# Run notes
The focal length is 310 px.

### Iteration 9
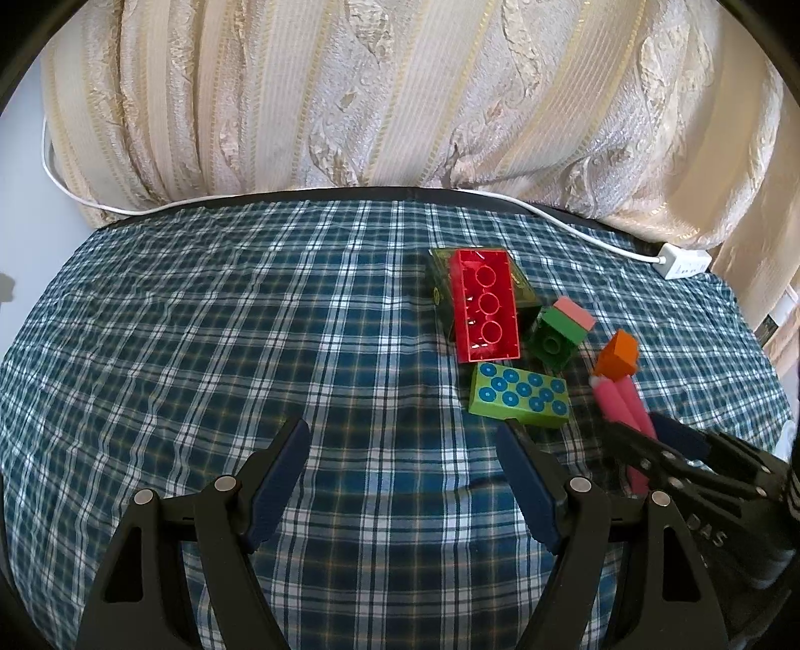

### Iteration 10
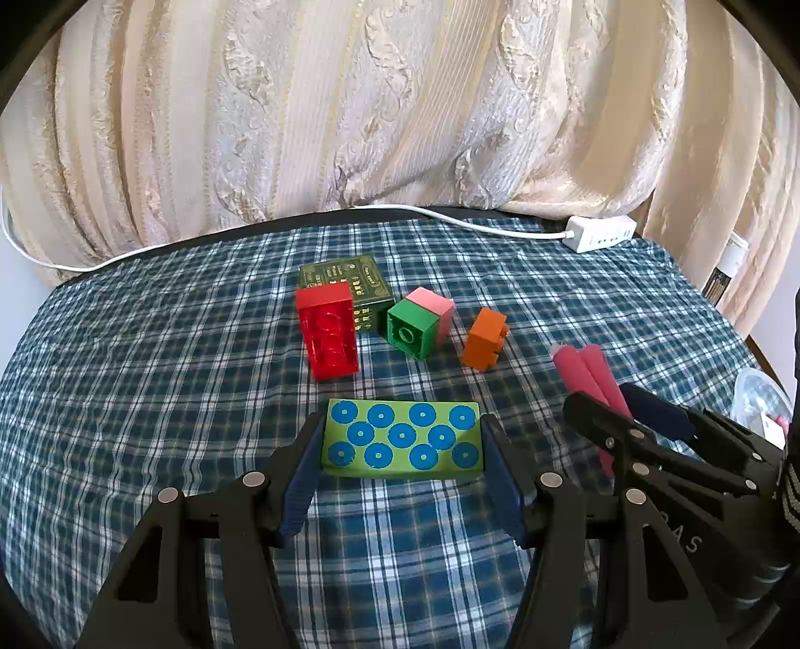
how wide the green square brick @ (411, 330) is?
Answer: approx. 4.0 cm
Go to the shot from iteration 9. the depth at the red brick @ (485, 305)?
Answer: approx. 16.8 cm
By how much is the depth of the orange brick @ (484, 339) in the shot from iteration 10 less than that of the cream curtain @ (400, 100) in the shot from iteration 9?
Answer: 7.8 cm
